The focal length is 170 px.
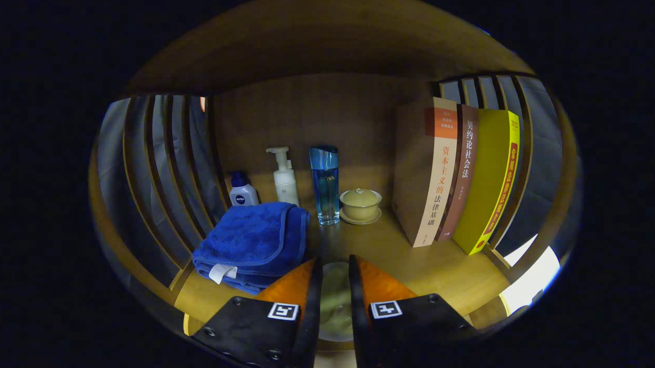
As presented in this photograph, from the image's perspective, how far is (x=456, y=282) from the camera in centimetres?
15.9

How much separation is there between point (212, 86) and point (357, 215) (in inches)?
18.62

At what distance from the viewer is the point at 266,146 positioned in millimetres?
367

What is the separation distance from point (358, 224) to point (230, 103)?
0.44 meters

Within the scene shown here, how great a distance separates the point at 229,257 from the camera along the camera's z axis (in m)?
0.19

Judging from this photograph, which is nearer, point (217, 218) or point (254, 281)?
point (254, 281)

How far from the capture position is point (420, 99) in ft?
1.07

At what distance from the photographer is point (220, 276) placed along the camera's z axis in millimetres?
161

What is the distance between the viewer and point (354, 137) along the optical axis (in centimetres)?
36.8

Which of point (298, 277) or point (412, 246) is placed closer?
point (298, 277)

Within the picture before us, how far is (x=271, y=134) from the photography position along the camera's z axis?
1.175 ft

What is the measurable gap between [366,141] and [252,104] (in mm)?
281

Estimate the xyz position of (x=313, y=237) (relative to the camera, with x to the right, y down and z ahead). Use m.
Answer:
(-0.028, 0.124, 0.331)

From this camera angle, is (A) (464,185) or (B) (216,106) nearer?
(A) (464,185)

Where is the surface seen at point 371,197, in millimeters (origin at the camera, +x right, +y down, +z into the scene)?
(91, 31, 345)

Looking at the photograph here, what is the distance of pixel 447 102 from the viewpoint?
17.1 centimetres

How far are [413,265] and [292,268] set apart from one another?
0.19m

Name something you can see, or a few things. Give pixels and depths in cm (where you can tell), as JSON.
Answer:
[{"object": "bench", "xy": [442, 269], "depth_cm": 19.7}, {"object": "blue towel", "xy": [252, 241], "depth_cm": 20.8}, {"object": "pale lidded cup", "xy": [336, 303]}]
